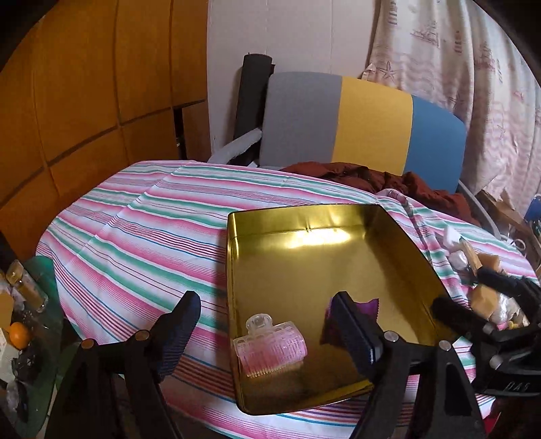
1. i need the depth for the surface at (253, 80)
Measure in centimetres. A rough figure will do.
93 centimetres.
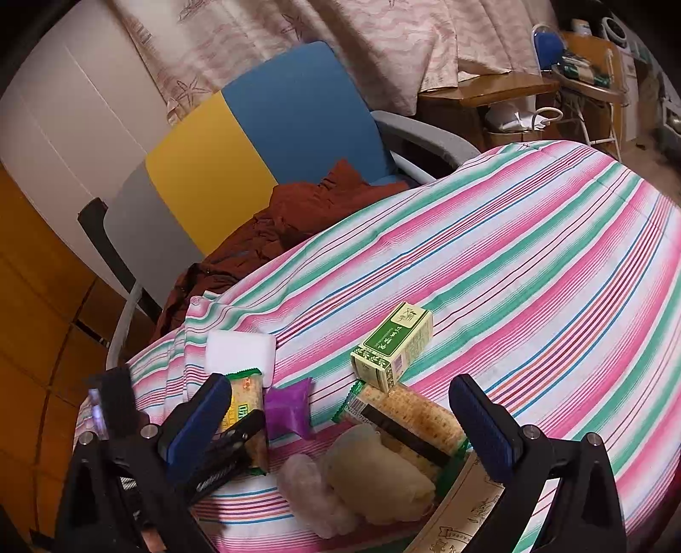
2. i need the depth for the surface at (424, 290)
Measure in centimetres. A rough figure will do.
25 centimetres.
